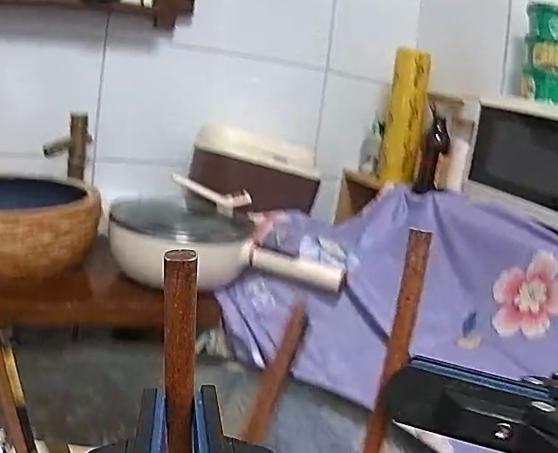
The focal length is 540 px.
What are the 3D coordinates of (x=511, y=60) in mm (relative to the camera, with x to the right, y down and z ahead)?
(590, -412, 1202)

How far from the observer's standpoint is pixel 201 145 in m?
1.189

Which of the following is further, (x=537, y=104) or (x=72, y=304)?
(x=537, y=104)

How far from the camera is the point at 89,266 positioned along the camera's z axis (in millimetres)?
1006

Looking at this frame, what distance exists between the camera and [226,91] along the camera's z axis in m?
1.324

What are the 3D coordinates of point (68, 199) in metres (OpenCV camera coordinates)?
(-0.438, -0.060, 1.061)

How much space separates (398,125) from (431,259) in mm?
411

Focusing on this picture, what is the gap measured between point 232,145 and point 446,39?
723mm

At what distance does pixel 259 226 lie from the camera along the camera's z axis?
1086 mm

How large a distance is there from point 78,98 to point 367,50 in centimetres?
80.3

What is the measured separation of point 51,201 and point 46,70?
32.5 centimetres

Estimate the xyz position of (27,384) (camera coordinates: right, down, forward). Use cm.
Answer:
(-30.7, 19.6, 58.9)

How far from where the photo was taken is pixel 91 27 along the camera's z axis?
1.144 m

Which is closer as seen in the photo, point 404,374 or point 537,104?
point 404,374

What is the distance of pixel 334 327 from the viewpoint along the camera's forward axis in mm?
951

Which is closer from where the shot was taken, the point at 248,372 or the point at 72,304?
the point at 248,372

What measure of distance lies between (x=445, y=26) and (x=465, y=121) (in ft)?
1.126

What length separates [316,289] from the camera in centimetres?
97.0

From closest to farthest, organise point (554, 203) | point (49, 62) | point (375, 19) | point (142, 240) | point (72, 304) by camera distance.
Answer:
point (72, 304)
point (142, 240)
point (554, 203)
point (49, 62)
point (375, 19)

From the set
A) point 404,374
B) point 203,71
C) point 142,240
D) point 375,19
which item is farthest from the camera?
point 375,19

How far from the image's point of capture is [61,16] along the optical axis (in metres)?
1.107

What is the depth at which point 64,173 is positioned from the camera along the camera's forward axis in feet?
3.885

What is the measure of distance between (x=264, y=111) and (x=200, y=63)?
0.211 m
